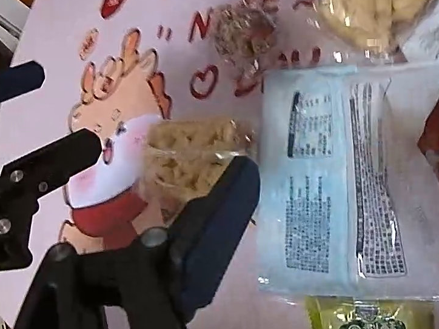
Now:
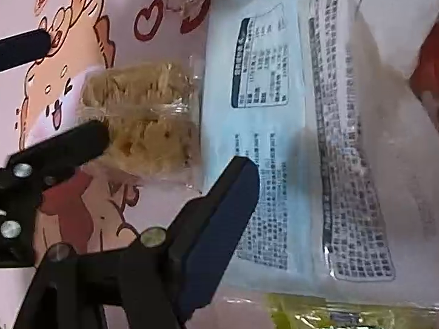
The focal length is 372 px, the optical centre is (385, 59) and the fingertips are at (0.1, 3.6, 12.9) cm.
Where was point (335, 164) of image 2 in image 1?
[368, 197]
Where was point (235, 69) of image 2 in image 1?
[290, 129]
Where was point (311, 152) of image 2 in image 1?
[350, 189]
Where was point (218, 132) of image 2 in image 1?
[276, 174]
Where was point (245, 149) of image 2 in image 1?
[298, 187]
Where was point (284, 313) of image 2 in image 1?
[318, 311]
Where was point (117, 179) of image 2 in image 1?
[171, 207]
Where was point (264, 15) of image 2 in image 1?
[312, 91]
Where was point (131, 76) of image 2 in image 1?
[197, 128]
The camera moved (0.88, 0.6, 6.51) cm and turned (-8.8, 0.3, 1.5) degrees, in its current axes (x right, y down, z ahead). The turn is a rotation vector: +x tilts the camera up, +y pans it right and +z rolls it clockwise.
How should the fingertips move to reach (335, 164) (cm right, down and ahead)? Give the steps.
Same point in image 1: (368, 197)
Lens distortion: small
Corrected for the turn = (368, 197) rotated by (8.8, -0.3, -1.5) degrees = (370, 135)
Parallax in x = 370 - 335 = 35 px
Pixels from centre = 370 - 385 = -15 px
Depth = (focal length × move right - pixels from centre × move ahead) / parallax = (372 × 0.88 - (-15) × 6.51) / 35 = (327.36 - (-97.65)) / 35 = 425.01 / 35 = 12.1 cm
Right of the camera = (x - centre x) × depth / focal length = (335 - 385) × 12.1 / 372 = -1.6 cm
Down from the camera = (y - centre y) × depth / focal length = (164 - 59) × 12.1 / 372 = 3.4 cm
Offset = (right, down, depth) - fingertips = (-1.6, 3.4, 12.1) - (0.1, 3.6, 12.9) = (-1.7, -0.2, -0.8) cm
Is that point where the fingertips would close? yes
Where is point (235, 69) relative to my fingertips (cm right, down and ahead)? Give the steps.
Same point in image 1: (290, 129)
Lens distortion: too large to triangulate
Depth by eye ≈ 15.5 cm
Right of the camera ≈ -6.6 cm
Down from the camera ≈ 0.4 cm
Offset = (right, down, depth) - fingertips = (-6.6, 0.4, 15.5) - (0.1, 3.6, 12.9) = (-6.7, -3.2, 2.6) cm
Is that point where the fingertips would close? no
